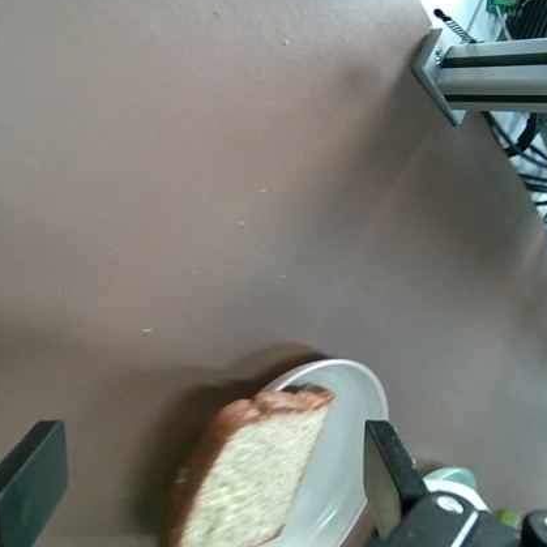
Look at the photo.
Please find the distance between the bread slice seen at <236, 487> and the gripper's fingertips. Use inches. I'd put it at 6.0 inches.
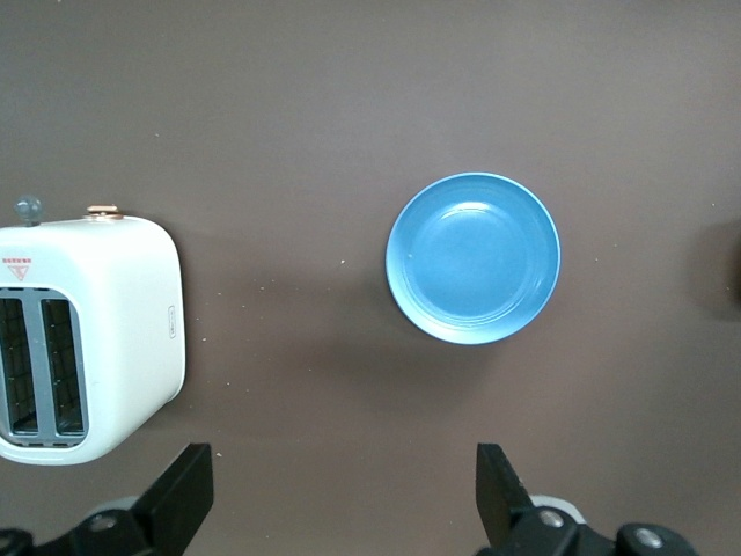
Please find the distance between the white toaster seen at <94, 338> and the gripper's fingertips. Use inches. I'd put it at 12.8 inches.
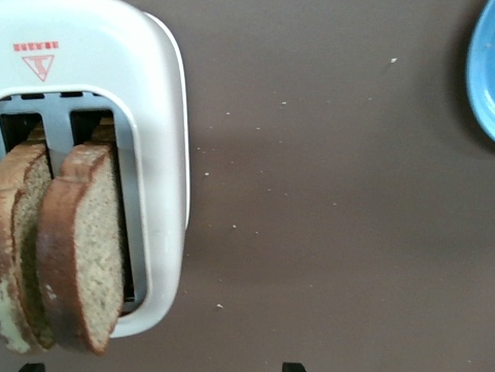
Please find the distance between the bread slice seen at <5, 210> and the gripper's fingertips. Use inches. I'd put it at 4.0 inches.
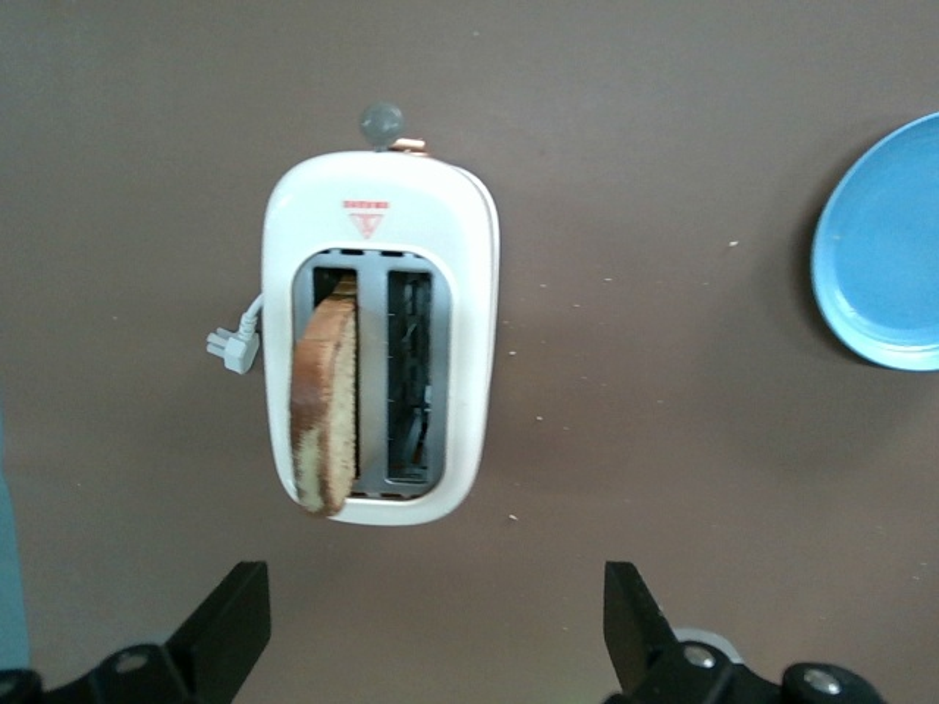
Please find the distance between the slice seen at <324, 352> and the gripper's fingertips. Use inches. I'd put it at 5.3 inches.
